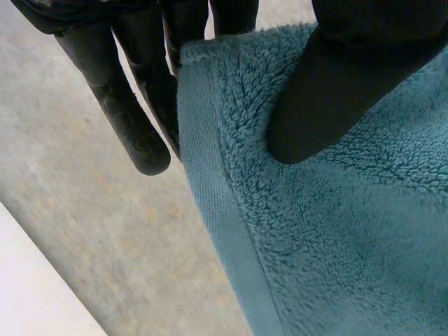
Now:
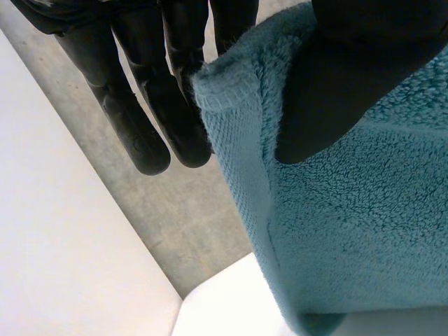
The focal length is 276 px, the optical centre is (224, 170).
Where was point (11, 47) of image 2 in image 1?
[4, 209]
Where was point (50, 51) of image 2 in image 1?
[40, 205]
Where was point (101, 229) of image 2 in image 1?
out of view
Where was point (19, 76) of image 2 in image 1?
[14, 238]
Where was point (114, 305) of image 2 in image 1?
out of view
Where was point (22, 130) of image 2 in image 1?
[23, 301]
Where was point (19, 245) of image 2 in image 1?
out of view
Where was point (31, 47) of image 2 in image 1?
[22, 204]
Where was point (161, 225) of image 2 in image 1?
out of view
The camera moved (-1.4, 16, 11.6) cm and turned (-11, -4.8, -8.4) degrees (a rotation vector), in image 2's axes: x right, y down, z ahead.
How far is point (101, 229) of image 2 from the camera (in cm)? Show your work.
Same point in image 1: out of view, so can't triangulate
Depth by eye: about 51.9 cm
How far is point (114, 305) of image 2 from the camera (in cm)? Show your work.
Same point in image 1: out of view, so can't triangulate
Depth by eye: about 43.0 cm
